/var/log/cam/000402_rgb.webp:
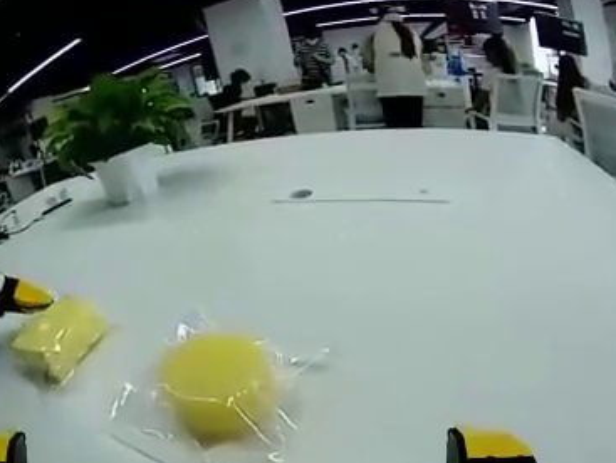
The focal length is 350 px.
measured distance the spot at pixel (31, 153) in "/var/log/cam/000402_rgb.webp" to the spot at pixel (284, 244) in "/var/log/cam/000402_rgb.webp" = 628.4 centimeters
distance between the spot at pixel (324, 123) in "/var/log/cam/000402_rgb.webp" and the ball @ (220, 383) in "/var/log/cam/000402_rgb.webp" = 307.7 centimeters
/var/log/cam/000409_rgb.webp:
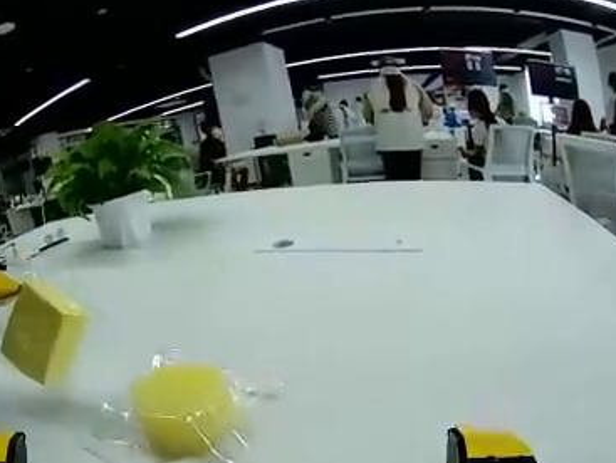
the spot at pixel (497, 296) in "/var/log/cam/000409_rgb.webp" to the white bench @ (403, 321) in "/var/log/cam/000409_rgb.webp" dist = 13.5 centimeters
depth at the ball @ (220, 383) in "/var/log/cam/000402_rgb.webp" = 20.6 centimeters
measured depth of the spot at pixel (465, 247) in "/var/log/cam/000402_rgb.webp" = 39.5 centimeters
